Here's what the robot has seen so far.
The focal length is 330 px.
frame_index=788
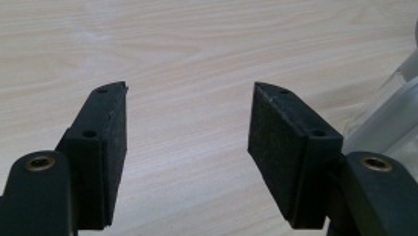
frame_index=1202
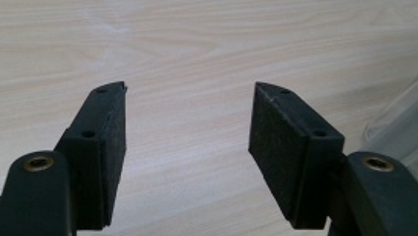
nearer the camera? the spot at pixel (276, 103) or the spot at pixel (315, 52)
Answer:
spot at pixel (276, 103)
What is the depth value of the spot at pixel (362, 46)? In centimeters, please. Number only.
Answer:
35.7
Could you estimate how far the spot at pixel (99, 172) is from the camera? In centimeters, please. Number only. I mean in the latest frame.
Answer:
7.8
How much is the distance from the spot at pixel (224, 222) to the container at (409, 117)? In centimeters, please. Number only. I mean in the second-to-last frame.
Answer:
11.5
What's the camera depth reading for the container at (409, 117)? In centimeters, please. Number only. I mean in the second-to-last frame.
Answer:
18.7
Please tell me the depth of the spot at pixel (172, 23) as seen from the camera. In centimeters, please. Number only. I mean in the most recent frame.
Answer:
29.9
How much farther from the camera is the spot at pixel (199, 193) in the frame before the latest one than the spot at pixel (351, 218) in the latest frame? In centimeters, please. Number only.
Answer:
13.1
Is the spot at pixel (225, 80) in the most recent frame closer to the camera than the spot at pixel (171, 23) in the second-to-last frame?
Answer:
yep
